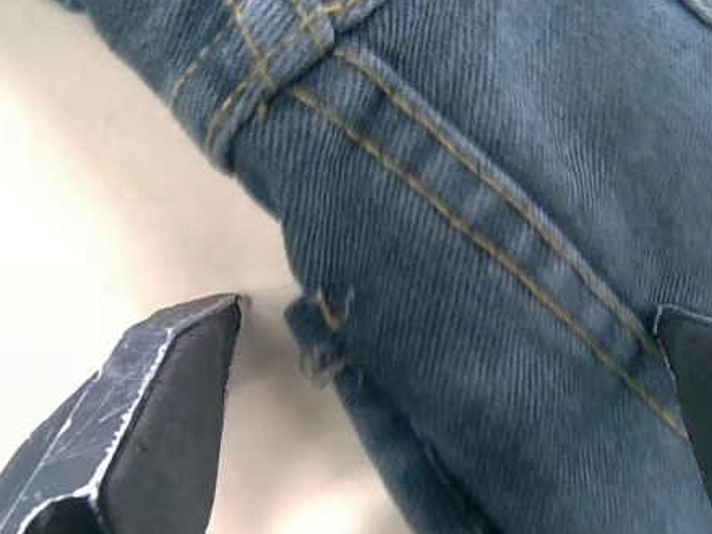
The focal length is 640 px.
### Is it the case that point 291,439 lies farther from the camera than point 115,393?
yes

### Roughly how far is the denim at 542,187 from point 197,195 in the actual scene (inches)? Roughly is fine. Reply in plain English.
As the crow flies, the denim at 542,187 to point 197,195 is 2 inches.

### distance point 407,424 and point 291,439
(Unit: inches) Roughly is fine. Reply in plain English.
Going straight from point 407,424 to point 291,439 covers 1 inch.

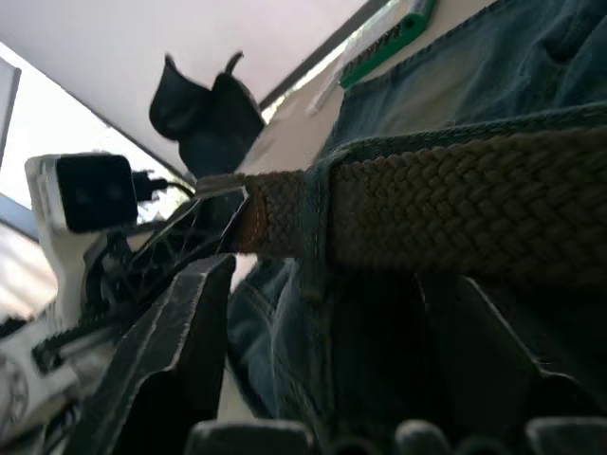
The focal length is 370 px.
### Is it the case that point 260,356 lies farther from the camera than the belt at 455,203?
yes

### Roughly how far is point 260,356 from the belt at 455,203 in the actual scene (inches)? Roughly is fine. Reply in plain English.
As the crow flies, point 260,356 to the belt at 455,203 is 9 inches.

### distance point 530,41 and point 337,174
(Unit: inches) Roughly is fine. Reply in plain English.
Going straight from point 530,41 to point 337,174 covers 9 inches.

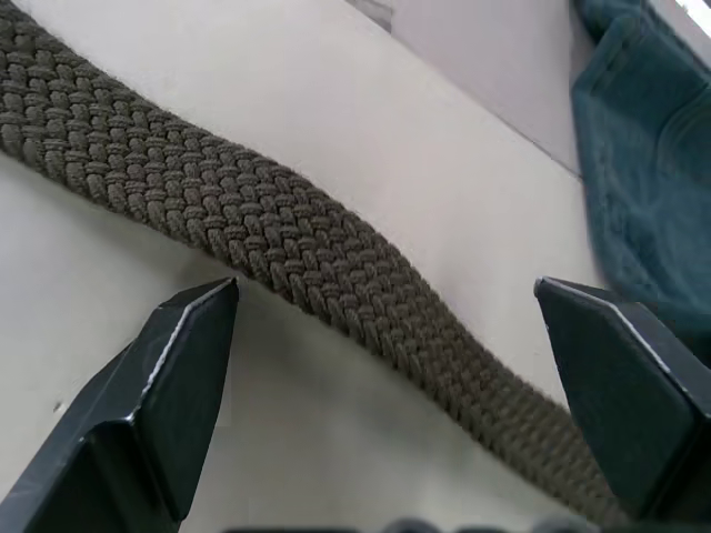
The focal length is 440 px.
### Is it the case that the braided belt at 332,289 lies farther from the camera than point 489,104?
no

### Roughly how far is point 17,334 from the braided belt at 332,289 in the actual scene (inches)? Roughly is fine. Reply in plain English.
As the crow flies, point 17,334 to the braided belt at 332,289 is 2 inches.

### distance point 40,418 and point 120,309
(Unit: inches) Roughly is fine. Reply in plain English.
Going straight from point 40,418 to point 120,309 covers 1 inch.

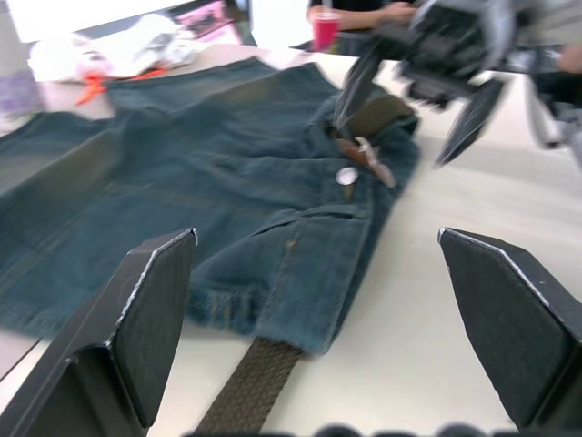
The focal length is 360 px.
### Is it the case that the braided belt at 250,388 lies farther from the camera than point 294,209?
no

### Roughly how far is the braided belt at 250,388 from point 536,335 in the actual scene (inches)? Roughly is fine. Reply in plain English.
As the crow flies, the braided belt at 250,388 to point 536,335 is 6 inches.

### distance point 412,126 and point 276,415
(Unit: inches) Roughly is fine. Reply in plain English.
Going straight from point 412,126 to point 276,415 covers 13 inches.

